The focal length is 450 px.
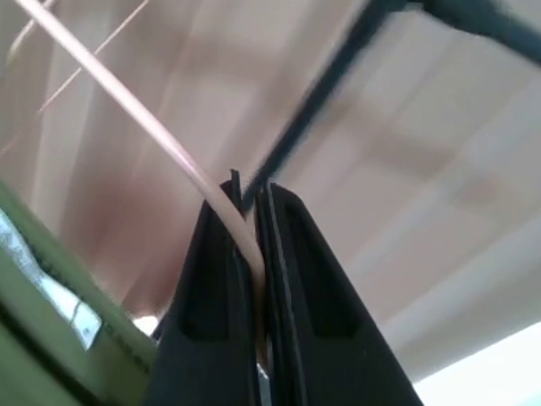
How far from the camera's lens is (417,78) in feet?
2.21

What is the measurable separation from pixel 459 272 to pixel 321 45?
1.661 ft

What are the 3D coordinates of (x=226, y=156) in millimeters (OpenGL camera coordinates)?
(-79, 81, -801)

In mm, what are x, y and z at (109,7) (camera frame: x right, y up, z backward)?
(-228, 277, -623)

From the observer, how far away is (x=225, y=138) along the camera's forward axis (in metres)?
0.77

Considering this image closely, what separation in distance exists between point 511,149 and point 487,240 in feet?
0.60

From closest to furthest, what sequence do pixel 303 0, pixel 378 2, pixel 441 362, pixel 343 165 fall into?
pixel 378 2
pixel 303 0
pixel 343 165
pixel 441 362

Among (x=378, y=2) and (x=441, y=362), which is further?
(x=441, y=362)

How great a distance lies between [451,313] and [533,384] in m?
0.23

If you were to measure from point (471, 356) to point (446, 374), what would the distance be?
95 mm

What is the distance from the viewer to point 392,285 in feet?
3.14

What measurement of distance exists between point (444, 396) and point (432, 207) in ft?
1.82

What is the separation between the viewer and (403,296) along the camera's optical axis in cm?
96.8

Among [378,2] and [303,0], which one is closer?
[378,2]

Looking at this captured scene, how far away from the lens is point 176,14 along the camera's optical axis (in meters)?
0.62

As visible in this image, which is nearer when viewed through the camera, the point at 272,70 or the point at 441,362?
the point at 272,70

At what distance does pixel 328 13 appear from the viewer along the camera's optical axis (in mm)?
609

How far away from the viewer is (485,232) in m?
0.81

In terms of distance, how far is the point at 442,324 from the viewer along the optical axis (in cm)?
97.9

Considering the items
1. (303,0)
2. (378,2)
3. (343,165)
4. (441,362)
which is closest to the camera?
(378,2)

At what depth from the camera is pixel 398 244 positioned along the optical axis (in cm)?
88.1

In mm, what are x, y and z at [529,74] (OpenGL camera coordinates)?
(335, 167, -635)

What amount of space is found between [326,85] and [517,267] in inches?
25.18
